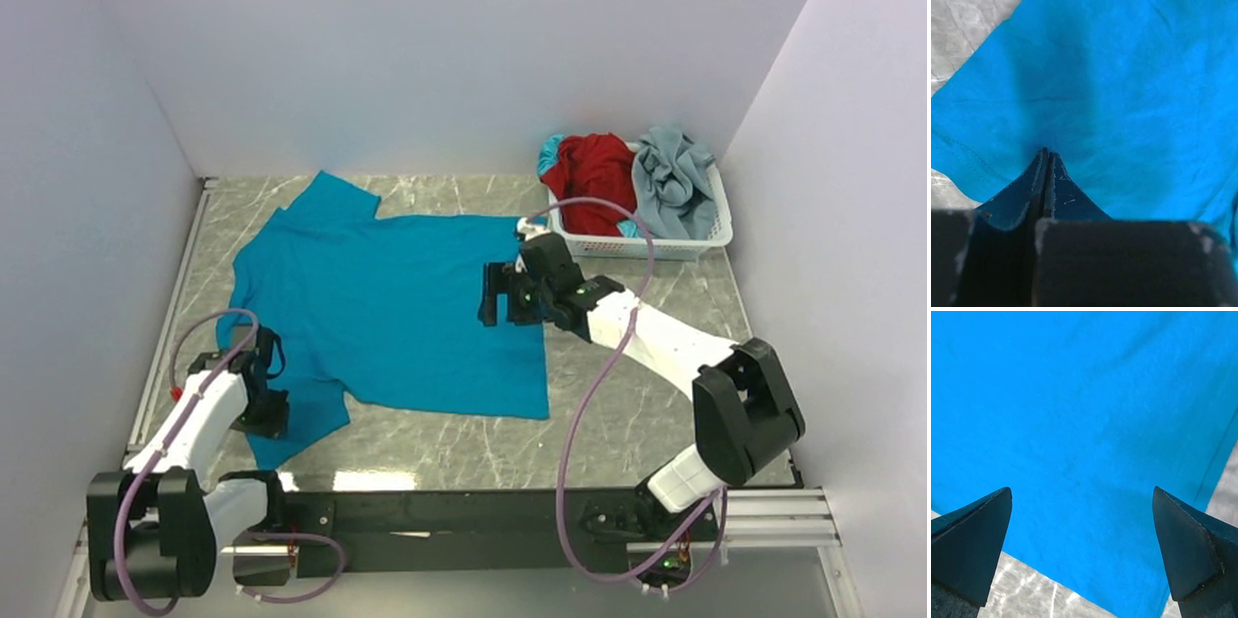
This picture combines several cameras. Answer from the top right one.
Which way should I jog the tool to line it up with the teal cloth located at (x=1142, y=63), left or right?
Right.
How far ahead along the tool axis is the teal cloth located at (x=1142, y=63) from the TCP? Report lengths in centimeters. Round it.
2 cm.
